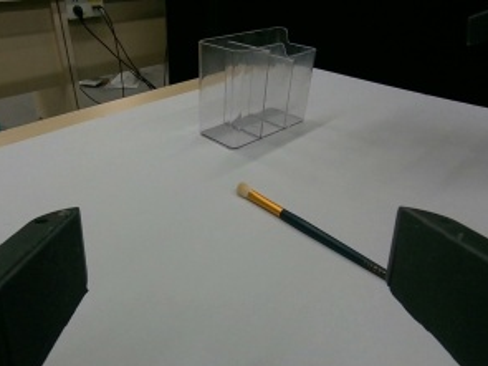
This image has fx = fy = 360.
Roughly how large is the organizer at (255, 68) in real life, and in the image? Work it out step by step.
Physical span ≈ 12.7 cm
Edge pixels: (257, 30), (257, 139)
Span in pixels = 139 - 30 = 109 px
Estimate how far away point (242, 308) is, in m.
0.213
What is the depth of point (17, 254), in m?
0.071
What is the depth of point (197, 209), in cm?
29.5
